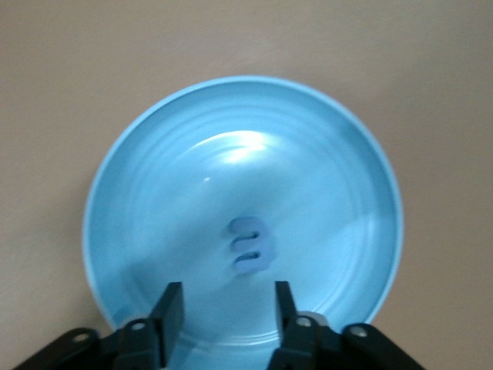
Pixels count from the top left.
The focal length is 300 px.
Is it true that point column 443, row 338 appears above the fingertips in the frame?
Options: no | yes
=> no
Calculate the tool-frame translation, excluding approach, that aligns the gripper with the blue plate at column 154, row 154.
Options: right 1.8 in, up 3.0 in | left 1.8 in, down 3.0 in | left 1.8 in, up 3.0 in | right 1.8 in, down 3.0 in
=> left 1.8 in, up 3.0 in
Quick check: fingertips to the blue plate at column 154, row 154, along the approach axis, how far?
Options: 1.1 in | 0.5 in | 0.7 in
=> 1.1 in
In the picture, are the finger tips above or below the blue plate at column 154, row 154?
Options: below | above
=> below
